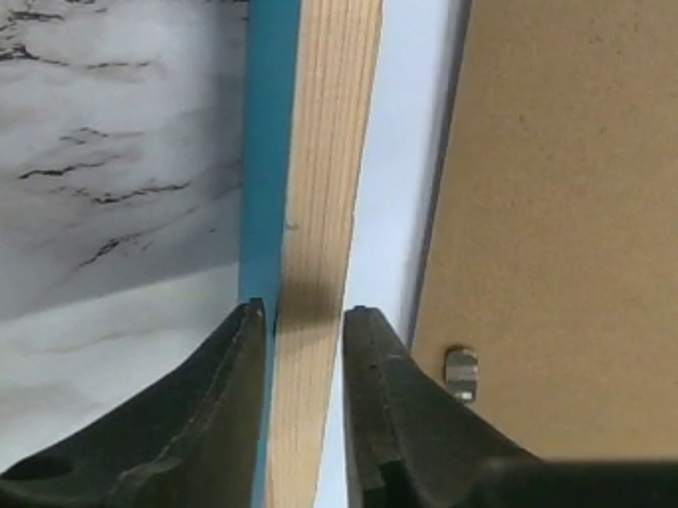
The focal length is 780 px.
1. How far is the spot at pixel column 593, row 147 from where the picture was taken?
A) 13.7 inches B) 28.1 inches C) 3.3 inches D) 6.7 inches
D
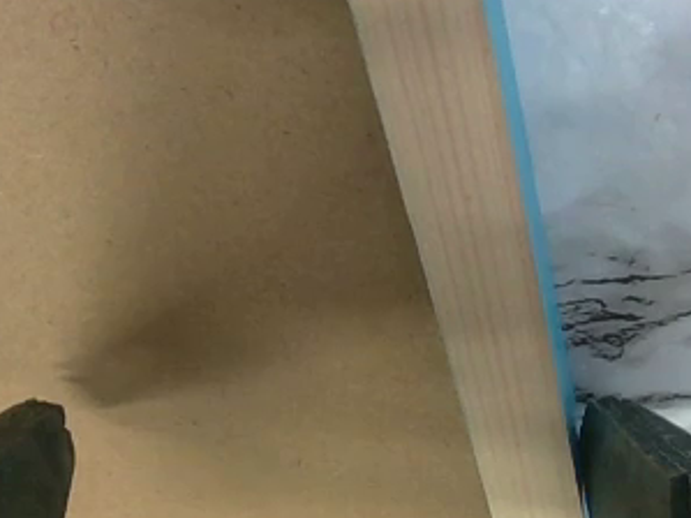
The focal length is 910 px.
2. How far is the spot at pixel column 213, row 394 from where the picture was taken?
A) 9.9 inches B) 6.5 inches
B
